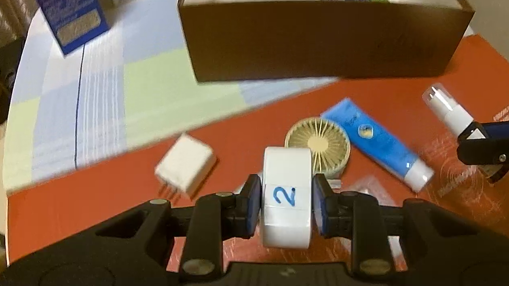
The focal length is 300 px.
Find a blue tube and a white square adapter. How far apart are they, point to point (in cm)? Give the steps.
Blue tube: pixel (377, 142), depth ≈ 31.4 cm
White square adapter: pixel (185, 164), depth ≈ 27.5 cm
Gap across the image ≈ 19.5 cm
Depth gap = 31.4 − 27.5 = 3.9 cm
Straight-line distance = √(gap across the image² + depth gap²) = √(19.5² + 3.9²) = 19.9 cm
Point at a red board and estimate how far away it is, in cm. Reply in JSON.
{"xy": [477, 77], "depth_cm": 40.0}
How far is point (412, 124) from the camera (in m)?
0.345
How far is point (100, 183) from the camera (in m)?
0.277
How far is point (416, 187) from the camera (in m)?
0.273
